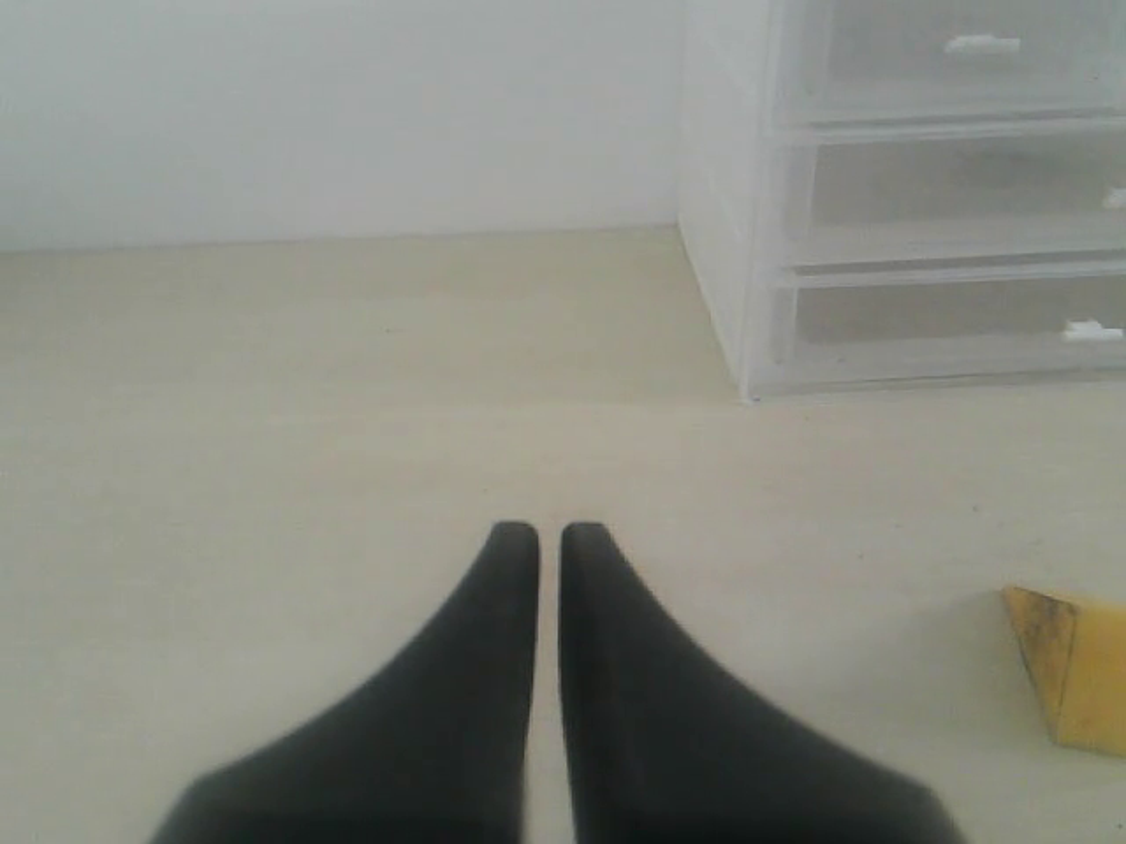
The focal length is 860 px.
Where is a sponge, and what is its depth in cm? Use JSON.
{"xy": [1072, 669], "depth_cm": 30.1}
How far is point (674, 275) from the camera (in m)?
0.622
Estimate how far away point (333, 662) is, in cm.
34.9
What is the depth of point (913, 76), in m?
0.400
